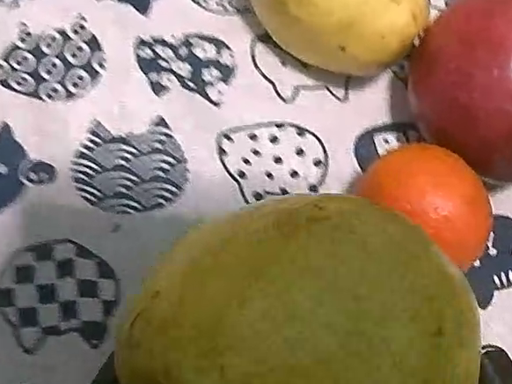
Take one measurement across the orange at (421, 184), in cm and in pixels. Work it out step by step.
Physical span ≈ 4.2 cm
Edge pixels: (382, 156), (489, 233)
Span in the image = sqrt((489 - 382)^2 + (233 - 156)^2) = 132 px
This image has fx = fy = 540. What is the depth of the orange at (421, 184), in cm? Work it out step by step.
Depth = focal length * physical span / span in the image = 540 * 4.2 / 132 = 17.2 cm
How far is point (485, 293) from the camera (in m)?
0.193
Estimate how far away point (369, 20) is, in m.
0.172
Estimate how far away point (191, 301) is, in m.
0.086
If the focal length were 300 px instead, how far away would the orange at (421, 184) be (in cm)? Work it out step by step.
Depth = focal length * physical span / span in the image = 300 * 4.2 / 132 = 9.5 cm
